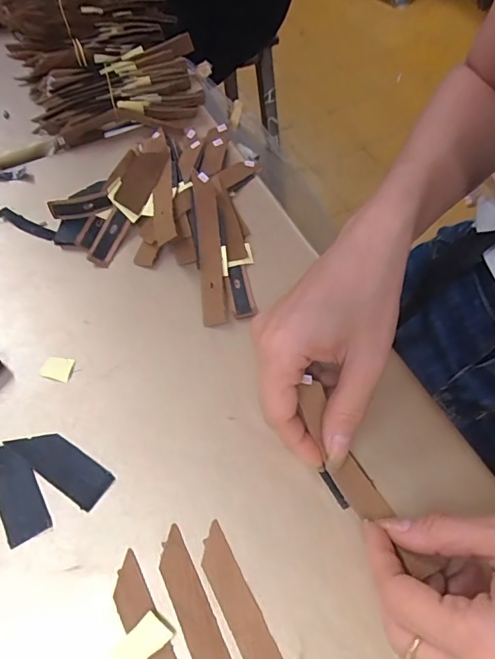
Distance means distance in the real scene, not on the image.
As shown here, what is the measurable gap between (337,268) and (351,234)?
26 mm

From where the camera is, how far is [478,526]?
0.738ft

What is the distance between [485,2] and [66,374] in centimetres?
229.9

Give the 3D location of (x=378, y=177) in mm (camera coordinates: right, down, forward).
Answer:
(405, -473, 1474)

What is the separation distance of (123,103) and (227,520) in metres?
0.35

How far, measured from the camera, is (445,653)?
20.1 cm

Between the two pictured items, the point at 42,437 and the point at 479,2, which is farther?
the point at 479,2

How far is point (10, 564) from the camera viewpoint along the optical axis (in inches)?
9.97

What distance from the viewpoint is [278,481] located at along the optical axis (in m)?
0.28

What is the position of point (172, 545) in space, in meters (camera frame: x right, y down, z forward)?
(-0.040, 0.115, 0.260)

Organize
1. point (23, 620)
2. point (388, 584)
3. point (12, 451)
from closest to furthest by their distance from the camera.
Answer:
point (388, 584) → point (23, 620) → point (12, 451)

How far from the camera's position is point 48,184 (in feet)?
1.31

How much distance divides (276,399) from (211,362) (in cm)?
7.6

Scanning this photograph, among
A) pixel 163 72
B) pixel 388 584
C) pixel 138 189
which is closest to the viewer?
pixel 388 584

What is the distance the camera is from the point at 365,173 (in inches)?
58.13

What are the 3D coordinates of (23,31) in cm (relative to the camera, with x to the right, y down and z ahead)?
(-21.6, -28.8, 43.8)

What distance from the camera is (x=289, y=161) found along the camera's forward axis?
1456 mm

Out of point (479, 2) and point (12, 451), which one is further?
point (479, 2)

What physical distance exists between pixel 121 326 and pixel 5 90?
0.972 feet

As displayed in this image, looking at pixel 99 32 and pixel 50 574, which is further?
pixel 99 32

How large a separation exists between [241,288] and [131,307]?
8.0 cm

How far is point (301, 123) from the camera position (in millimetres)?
1530

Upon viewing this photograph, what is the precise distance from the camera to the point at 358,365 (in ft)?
0.83
